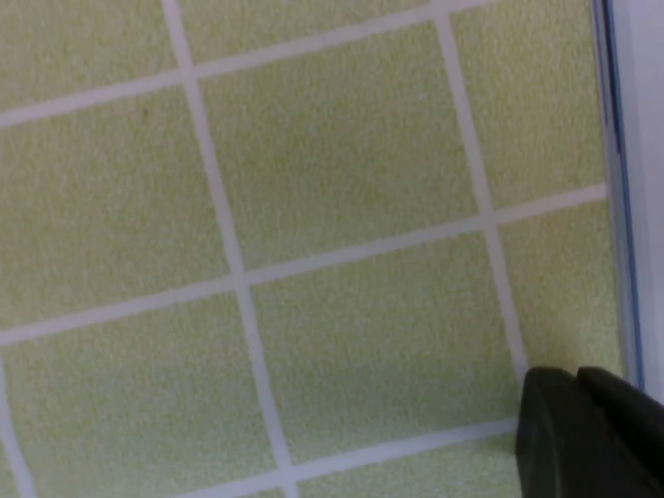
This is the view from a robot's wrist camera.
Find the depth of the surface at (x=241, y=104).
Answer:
13.0 cm.
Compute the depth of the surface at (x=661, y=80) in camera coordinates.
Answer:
13.4 cm.
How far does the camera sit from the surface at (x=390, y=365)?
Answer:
13.3 cm.
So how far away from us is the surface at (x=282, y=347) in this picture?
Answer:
13.3 cm.
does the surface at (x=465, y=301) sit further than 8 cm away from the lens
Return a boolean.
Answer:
True
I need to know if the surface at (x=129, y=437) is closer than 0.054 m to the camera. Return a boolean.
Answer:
False
